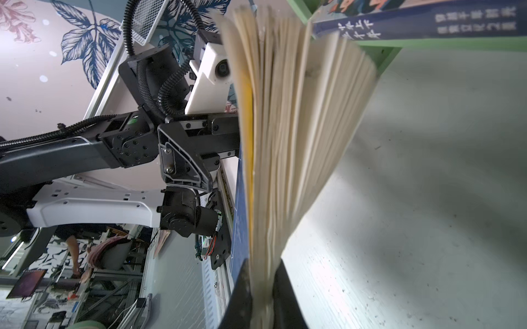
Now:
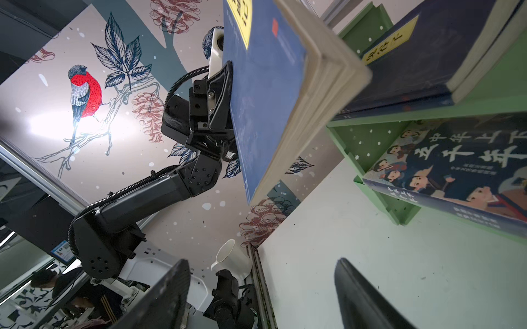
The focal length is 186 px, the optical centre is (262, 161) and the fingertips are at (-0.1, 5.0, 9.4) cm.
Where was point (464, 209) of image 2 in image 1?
[455, 9]
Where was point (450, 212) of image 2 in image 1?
[429, 32]
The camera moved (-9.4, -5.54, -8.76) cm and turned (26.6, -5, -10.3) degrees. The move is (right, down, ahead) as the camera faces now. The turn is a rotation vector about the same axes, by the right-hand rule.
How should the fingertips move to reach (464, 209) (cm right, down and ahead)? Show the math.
Match in image 1: (455, 9)
Lens distortion: small, but non-square pixels can throw off triangulation
Depth ≈ 19.9 cm
Right of the camera ≈ 21.8 cm
Down from the camera ≈ 4.8 cm
From the fingertips = (right, down, depth) - fingertips = (21.8, 4.8, 19.9) - (-0.1, 5.0, 9.4) = (21.9, -0.2, 10.5) cm
If I closed now, would that point be between the fingertips? no
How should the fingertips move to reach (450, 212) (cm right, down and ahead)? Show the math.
Match in image 1: (429, 32)
Lens distortion: small, but non-square pixels can throw off triangulation
Depth ≈ 21.9 cm
Right of the camera ≈ 22.3 cm
Down from the camera ≈ 5.7 cm
From the fingertips = (right, down, depth) - fingertips = (22.3, 5.7, 21.9) - (-0.1, 5.0, 9.4) = (22.4, 0.7, 12.5) cm
If I closed now, would that point be between the fingertips? no
